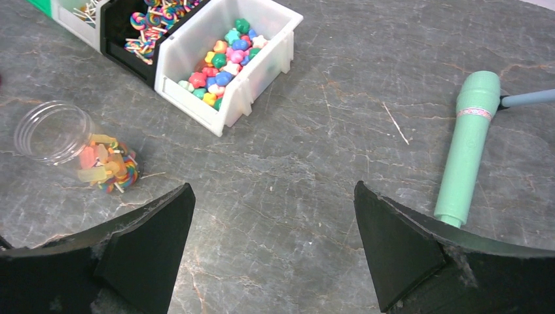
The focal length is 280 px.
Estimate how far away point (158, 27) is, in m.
0.434
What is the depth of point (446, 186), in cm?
31.9
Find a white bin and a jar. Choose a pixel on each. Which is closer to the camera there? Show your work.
White bin: pixel (274, 19), depth ≈ 38.4 cm
Jar: pixel (60, 139), depth ≈ 26.5 cm
Compare the depths: 26.5 < 38.4
Answer: jar
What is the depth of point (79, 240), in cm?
7.6
